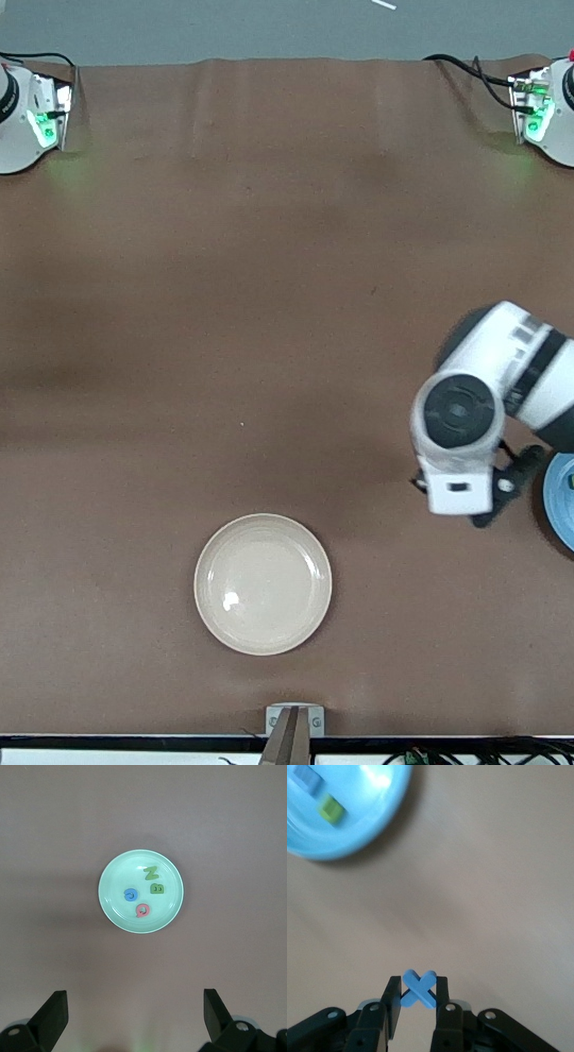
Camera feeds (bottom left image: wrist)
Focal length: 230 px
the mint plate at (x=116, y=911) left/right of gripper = Left
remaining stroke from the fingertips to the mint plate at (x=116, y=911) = 40.5 cm
